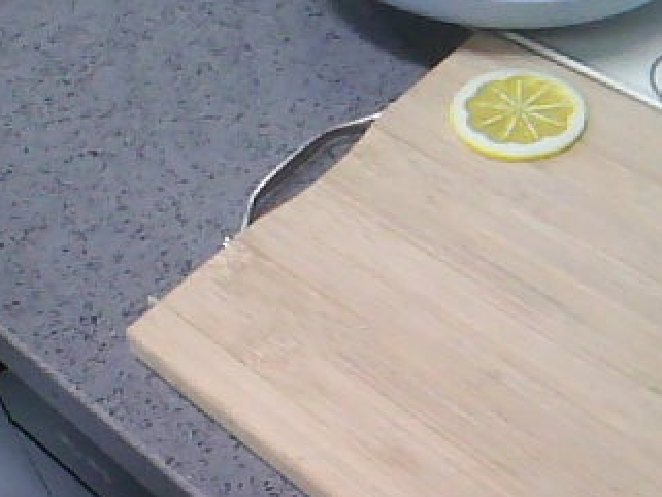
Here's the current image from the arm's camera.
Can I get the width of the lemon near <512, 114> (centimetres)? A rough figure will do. about 6 centimetres
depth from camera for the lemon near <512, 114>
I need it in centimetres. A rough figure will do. about 45 centimetres
